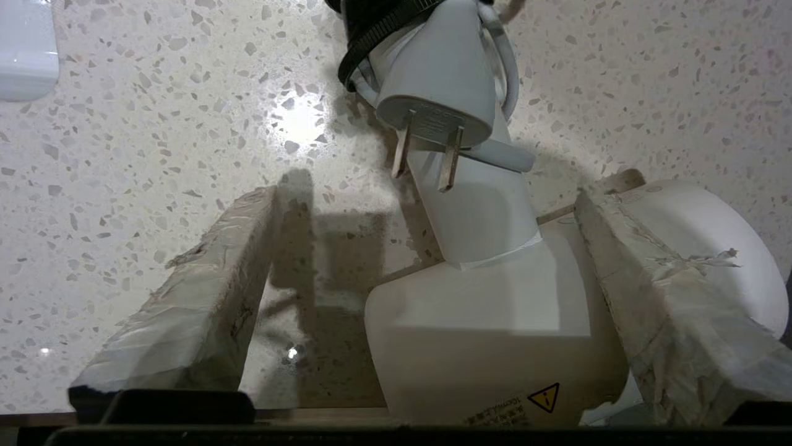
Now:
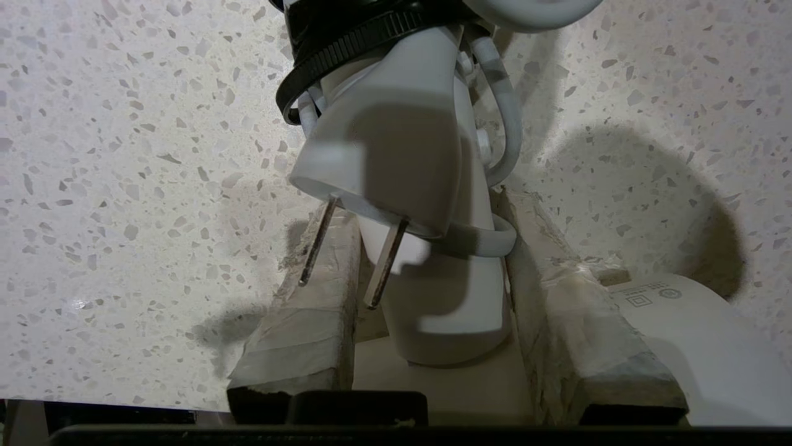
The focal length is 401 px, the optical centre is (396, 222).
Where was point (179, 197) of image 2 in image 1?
[201, 224]
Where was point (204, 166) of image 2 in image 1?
[221, 198]
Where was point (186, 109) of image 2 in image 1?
[206, 153]
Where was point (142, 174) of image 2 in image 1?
[169, 208]
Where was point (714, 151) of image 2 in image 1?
[620, 163]
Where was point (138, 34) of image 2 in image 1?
[167, 98]
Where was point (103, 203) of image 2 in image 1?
[136, 234]
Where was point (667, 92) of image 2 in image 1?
[580, 120]
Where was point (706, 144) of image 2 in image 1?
[614, 158]
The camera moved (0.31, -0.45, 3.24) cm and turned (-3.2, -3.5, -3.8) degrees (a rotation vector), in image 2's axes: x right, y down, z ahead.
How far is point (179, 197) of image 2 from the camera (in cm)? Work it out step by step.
Same point in image 1: (201, 224)
Lens distortion: small
Without the rotation = (201, 224) rotated by (3.2, 3.5, 3.8) degrees = (231, 190)
Shift in x = 231 − 179 = 52 px
Pixels from centre = 231 − 396 = -165 px
Depth = (focal length × move right − pixels from centre × move ahead) / shift = (401 × 0.31 − (-165) × 3.24) / 52 = (124.31 − (-534.6)) / 52 = 658.91 / 52 = 12.7 cm
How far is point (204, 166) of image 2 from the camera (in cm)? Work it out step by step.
Same point in image 1: (221, 198)
Lens distortion: small
Without the rotation = (221, 198) rotated by (3.2, 3.5, 3.8) degrees = (251, 166)
Shift in x = 251 − 204 = 47 px
Pixels from centre = 251 − 396 = -145 px
Depth = (focal length × move right − pixels from centre × move ahead) / shift = (401 × 0.31 − (-145) × 3.24) / 47 = (124.31 − (-469.8)) / 47 = 594.11 / 47 = 12.6 cm
